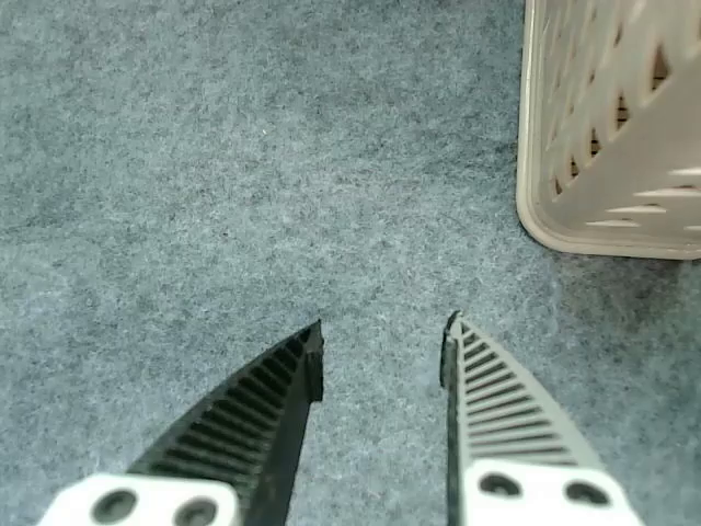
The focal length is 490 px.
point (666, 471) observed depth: 0.161 metres.
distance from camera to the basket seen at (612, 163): 0.108 metres.
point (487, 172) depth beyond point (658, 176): 0.077 metres.
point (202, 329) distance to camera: 0.186 metres.
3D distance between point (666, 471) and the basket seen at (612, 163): 0.113 metres.
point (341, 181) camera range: 0.189 metres.
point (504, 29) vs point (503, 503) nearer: Point (503, 503).
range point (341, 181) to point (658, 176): 0.109 metres.
